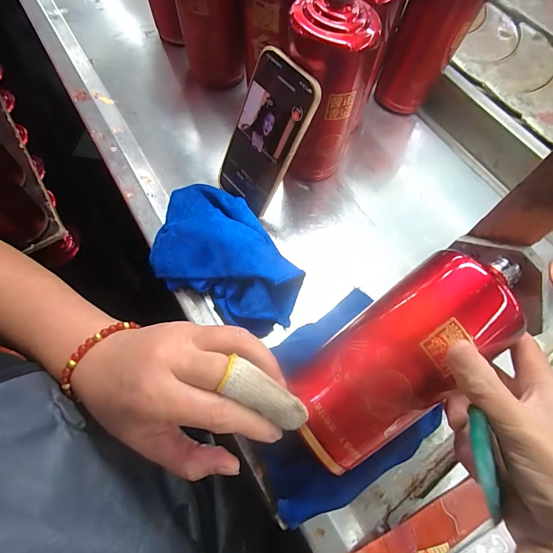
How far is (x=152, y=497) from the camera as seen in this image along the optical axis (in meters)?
0.238

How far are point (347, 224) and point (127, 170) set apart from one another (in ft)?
0.894

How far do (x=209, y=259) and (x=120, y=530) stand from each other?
0.683ft

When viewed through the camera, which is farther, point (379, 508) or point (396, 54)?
point (396, 54)

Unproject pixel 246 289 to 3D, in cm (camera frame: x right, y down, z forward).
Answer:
(-2.7, 1.2, 32.2)

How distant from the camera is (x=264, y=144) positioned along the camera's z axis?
34.0 centimetres

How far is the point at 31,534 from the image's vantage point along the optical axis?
17.6cm

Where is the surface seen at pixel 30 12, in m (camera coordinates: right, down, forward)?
(-0.380, -0.413, 0.540)

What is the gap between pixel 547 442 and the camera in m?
0.162

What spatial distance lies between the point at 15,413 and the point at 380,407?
0.217m

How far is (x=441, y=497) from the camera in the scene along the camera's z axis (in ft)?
0.888

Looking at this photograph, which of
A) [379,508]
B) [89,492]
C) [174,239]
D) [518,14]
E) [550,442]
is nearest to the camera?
[550,442]

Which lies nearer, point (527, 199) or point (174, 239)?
point (527, 199)

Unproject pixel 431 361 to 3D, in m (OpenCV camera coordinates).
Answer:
(0.100, 0.054, 0.206)

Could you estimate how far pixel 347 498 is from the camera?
9.63 inches

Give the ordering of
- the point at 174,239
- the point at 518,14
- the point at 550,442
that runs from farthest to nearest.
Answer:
the point at 518,14
the point at 174,239
the point at 550,442

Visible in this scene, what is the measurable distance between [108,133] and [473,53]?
0.535 m

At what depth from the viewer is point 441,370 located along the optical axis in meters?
0.205

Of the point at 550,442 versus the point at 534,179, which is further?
the point at 534,179

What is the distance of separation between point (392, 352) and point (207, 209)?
0.246 metres

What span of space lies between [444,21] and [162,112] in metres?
0.371

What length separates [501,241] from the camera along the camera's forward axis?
250mm

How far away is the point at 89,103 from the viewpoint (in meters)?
0.447
